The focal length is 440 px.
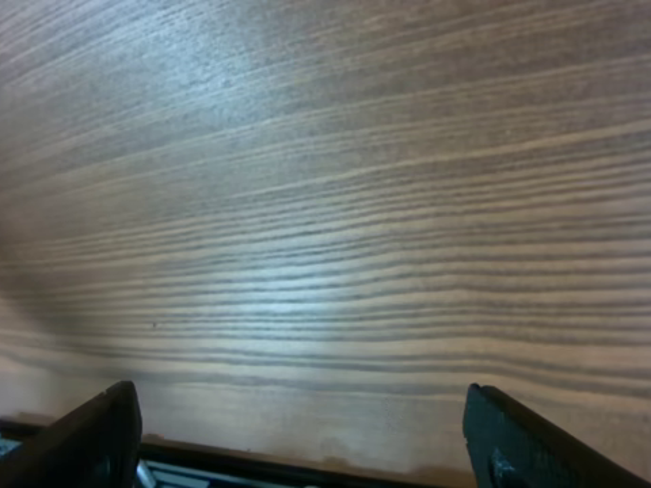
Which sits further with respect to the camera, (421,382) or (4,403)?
(4,403)

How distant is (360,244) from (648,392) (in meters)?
0.16

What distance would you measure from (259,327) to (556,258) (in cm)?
18.4

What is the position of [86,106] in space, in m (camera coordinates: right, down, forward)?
(-0.147, -0.085, 0.264)

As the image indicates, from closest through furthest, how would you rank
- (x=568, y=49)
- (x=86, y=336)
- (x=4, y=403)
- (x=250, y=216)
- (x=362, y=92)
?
(x=568, y=49)
(x=362, y=92)
(x=250, y=216)
(x=86, y=336)
(x=4, y=403)

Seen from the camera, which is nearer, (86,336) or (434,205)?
(434,205)

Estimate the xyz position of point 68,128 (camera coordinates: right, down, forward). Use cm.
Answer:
(-16.6, -7.5, 27.7)

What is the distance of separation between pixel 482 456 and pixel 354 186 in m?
0.15

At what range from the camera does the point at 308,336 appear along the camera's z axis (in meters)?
0.28

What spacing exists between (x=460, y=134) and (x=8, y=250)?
0.38 meters

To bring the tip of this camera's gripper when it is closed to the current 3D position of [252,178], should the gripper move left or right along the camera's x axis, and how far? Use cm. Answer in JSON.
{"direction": "left", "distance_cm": 3.7}

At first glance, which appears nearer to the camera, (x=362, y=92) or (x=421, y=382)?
(x=362, y=92)

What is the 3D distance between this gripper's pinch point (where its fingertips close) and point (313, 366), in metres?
0.21

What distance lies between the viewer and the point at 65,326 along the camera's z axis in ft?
1.28

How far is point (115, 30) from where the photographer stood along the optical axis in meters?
0.23

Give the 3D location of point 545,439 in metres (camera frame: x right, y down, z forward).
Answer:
(0.034, 0.030, 0.069)

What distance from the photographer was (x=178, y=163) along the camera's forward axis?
25.8 cm

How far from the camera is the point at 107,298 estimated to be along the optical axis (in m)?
0.35

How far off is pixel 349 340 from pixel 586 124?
17.0 centimetres

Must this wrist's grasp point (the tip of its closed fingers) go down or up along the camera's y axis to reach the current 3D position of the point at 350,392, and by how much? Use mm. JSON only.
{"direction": "down", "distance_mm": 64}

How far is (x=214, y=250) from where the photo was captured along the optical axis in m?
0.28

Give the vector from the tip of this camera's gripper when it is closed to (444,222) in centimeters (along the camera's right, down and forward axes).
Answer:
(6.1, -4.5, 12.1)

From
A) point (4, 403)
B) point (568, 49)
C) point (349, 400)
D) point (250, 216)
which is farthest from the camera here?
point (4, 403)

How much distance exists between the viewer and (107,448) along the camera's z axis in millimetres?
78

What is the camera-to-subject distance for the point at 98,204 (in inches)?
11.80

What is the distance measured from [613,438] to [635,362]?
5.3cm

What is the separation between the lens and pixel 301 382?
0.31 meters
